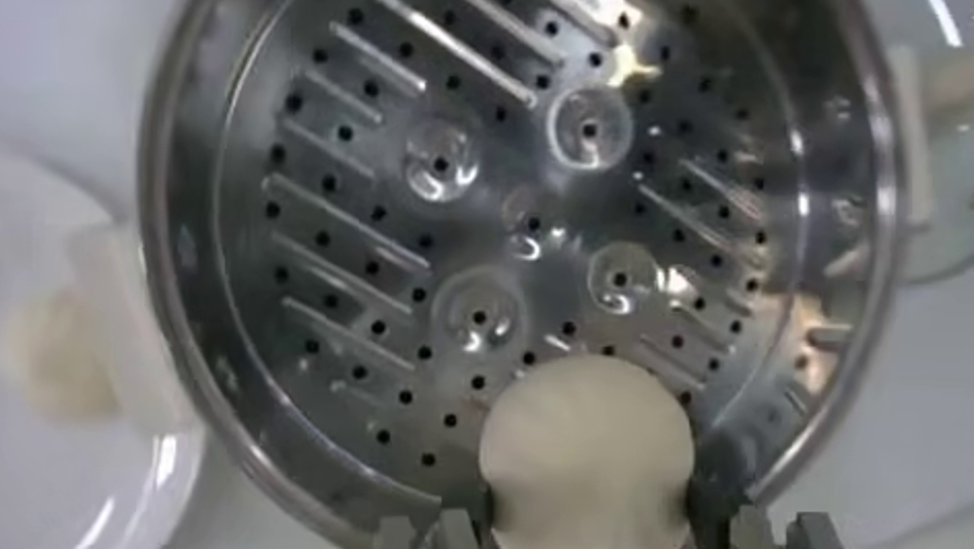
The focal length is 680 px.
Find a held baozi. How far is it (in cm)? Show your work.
Location: (585, 457)
Endpoints: (479, 459), (692, 459)
Size in pixels = 692 - 479 = 213 px
Physical size ~ 7.4 cm
Distance = focal length * physical size / size in pixels = 680 * 7.4 / 213 = 23.6 cm
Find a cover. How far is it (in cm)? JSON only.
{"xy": [972, 93], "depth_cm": 46.0}
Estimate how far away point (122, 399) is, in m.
0.26
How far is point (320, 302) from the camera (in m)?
0.31
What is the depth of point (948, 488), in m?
0.57
